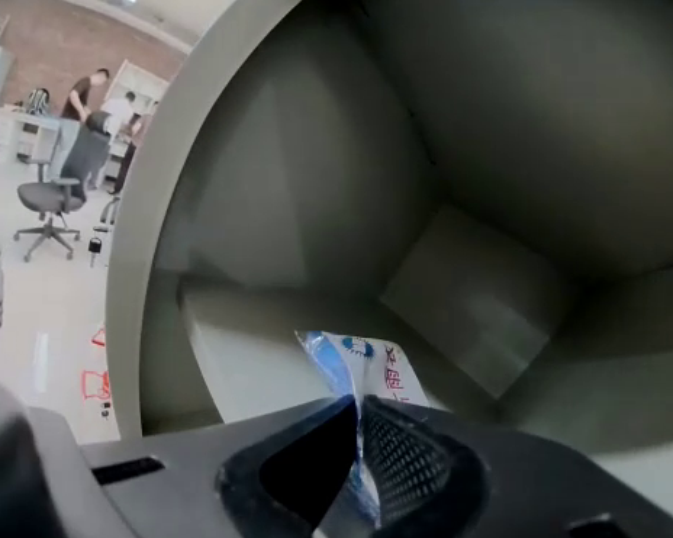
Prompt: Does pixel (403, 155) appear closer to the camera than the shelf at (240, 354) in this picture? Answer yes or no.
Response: No.

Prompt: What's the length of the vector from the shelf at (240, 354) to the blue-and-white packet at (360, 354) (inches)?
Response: 2.9 in.

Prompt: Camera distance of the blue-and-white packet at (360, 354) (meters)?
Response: 0.120 m.

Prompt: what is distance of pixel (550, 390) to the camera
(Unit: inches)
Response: 6.0 in.

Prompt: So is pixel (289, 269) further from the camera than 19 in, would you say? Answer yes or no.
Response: No.

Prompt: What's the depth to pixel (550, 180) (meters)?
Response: 0.117 m.

